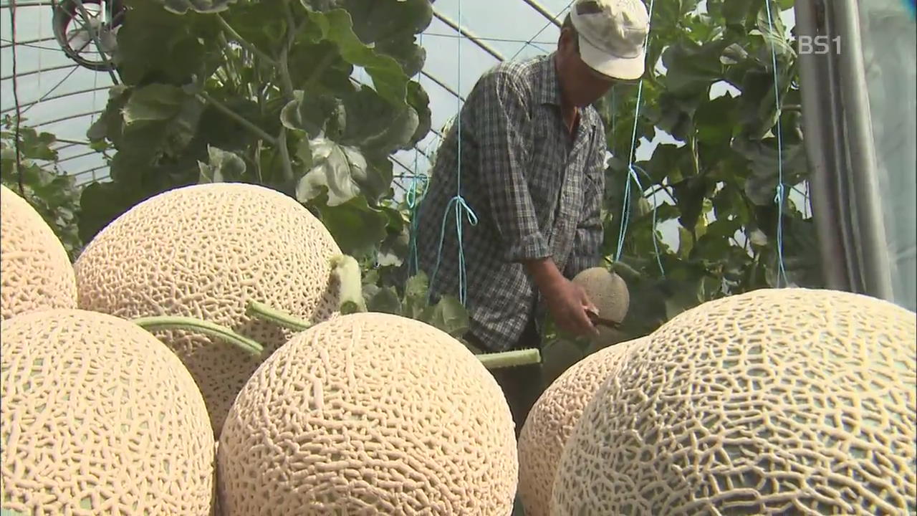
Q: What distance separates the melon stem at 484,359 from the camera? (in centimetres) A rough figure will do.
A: 74 cm
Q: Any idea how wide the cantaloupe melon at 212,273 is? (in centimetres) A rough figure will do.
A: 14 cm
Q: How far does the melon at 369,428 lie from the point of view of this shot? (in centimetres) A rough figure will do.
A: 65 cm
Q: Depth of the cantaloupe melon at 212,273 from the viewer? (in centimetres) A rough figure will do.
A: 72 cm
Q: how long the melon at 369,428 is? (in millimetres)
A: 141 mm
